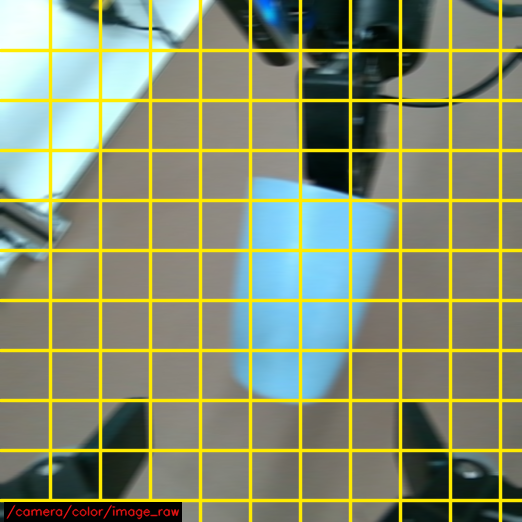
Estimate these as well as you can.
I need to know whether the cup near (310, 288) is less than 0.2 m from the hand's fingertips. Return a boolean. True
